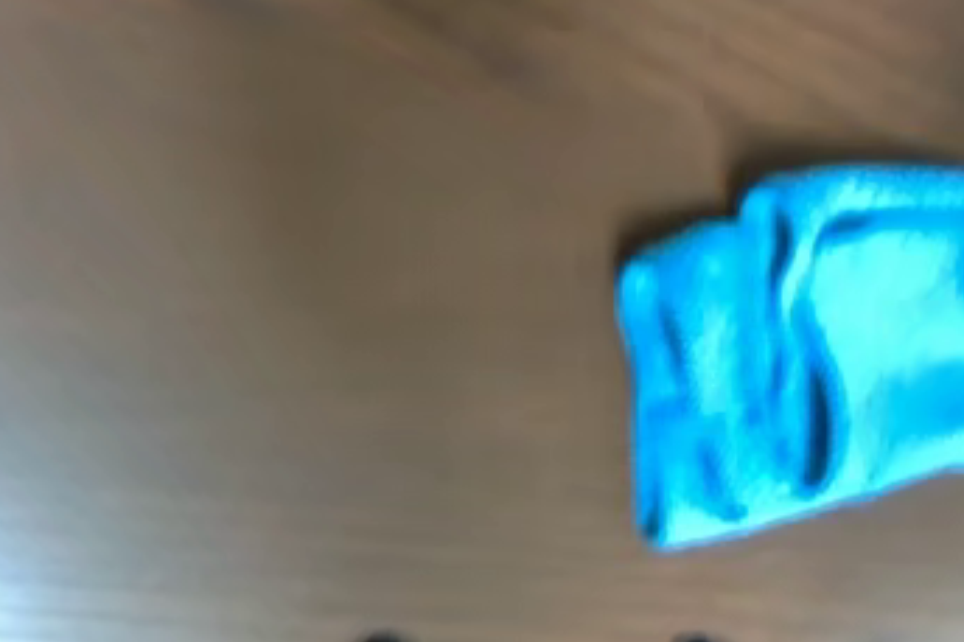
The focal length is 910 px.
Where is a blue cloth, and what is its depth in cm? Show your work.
Location: (833, 318)
Edges: (797, 175), (862, 499)
Size in the image = sqrt((862 - 797)^2 + (499 - 175)^2) = 330 px
Real size: about 10.9 cm
Distance from the camera = focal length * real size / size in the image = 910 * 10.9 / 330 = 30.1 cm
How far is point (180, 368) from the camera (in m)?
0.245
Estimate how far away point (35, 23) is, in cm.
22.5
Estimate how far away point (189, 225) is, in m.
0.243
